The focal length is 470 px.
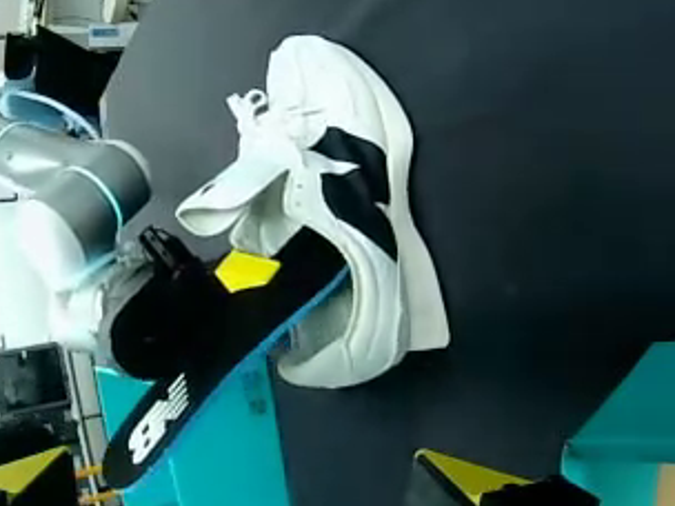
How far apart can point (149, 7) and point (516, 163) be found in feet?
2.54

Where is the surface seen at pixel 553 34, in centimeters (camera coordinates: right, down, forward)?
(14.2, -13.6, 25.1)

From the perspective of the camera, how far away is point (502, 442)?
0.30m

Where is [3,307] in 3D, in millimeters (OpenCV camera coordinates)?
(-2161, 338, 2486)

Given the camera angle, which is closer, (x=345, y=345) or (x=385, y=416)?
(x=345, y=345)

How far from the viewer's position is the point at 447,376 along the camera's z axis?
13.40 inches

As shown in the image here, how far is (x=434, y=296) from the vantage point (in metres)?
0.34

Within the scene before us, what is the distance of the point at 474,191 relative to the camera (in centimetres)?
31.4

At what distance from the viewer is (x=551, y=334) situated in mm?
275

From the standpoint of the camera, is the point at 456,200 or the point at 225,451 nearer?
the point at 456,200

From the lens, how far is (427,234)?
35.0cm

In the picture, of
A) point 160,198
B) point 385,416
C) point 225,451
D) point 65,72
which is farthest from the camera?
point 65,72

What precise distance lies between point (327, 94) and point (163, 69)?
515 millimetres

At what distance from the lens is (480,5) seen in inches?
11.29

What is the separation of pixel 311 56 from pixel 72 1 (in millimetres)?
3892

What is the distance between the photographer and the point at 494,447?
1.007 feet

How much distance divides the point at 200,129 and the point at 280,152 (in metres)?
0.35

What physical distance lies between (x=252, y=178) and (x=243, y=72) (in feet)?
0.91

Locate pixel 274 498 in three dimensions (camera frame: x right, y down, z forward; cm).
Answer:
(-6.6, 29.1, 50.1)

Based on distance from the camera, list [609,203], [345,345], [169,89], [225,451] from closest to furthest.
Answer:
[609,203] < [345,345] < [225,451] < [169,89]

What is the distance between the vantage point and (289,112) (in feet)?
1.12

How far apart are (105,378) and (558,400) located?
714 millimetres
